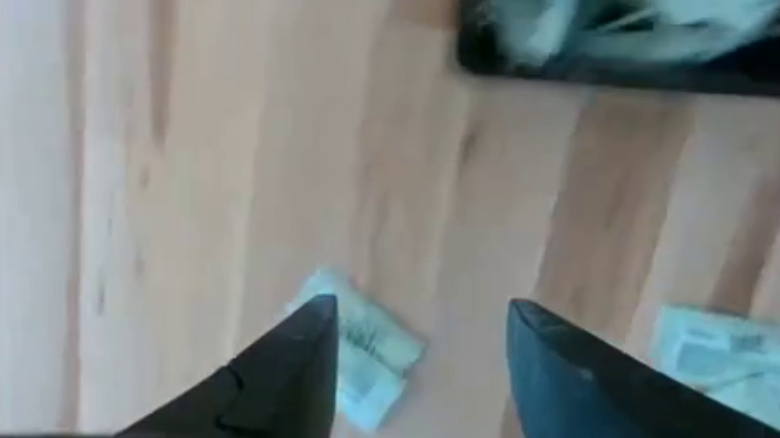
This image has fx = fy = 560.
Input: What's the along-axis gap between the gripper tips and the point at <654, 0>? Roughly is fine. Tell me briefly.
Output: Around 9cm to go.
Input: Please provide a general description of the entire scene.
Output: The photo looks down on a light wooden surface with planks of varying tones, and the image is somewhat blurry. Two dark gripper fingers extend from the bottom edge, with pale blue-green packet-like items lying near them. At the top right, part of a black container holding pale items is visible.
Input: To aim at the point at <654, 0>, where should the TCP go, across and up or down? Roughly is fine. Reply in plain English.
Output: 7cm to the right and 6cm up to line up with the point at <654, 0>.
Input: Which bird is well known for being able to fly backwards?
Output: The hummingbird is well known for being able to fly backwards.
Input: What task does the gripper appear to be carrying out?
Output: Apparently picking up small pale packets
